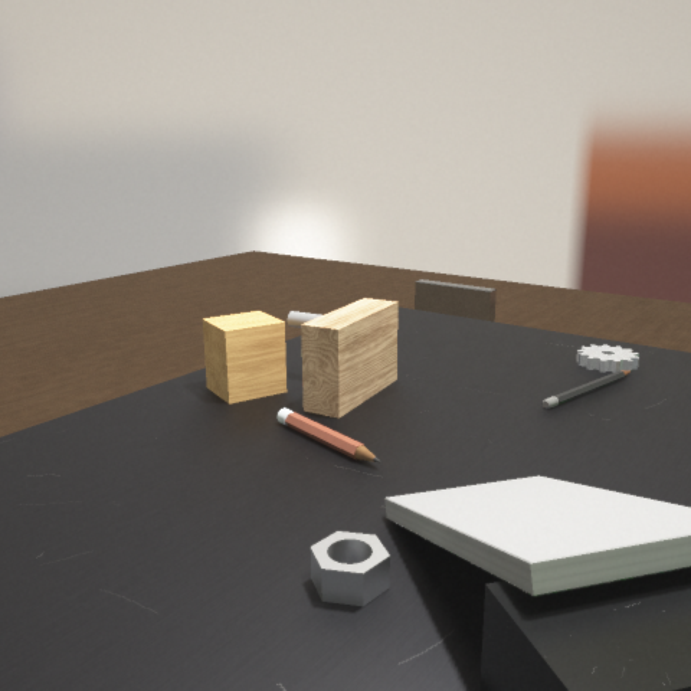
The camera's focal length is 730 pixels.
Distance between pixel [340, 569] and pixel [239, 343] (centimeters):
26.9
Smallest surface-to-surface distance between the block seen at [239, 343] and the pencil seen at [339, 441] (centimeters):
5.5
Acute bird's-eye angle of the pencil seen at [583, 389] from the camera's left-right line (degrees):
40
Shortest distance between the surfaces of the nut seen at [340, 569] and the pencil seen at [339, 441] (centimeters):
10.4
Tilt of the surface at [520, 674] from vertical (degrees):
0
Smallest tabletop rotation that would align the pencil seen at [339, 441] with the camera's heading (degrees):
40
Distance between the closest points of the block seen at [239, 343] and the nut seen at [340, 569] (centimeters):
23.4
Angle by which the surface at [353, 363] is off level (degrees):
90
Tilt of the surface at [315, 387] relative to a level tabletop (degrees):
90
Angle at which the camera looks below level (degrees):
16
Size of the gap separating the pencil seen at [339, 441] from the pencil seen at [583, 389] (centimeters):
15.9
